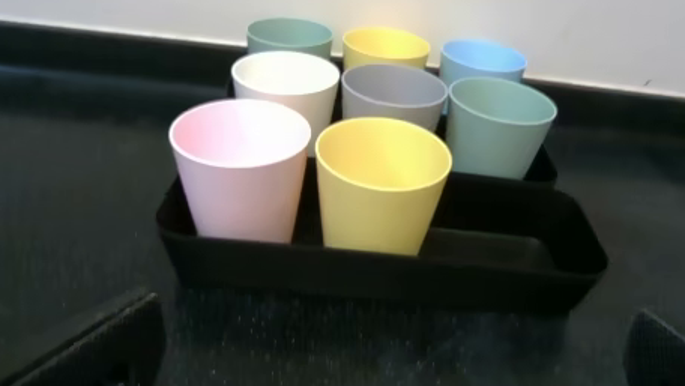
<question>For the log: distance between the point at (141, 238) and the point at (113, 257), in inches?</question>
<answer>~0.9 inches</answer>
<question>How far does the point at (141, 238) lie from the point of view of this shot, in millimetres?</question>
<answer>333 millimetres from the camera.</answer>
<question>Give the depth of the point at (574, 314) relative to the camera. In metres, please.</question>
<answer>It's about 0.308 metres away.</answer>
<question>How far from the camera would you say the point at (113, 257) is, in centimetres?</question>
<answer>It's 31.7 centimetres away.</answer>
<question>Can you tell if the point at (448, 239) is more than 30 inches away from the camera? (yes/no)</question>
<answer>no</answer>
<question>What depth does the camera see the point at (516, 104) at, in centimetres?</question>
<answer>Looks like 38.3 centimetres.</answer>
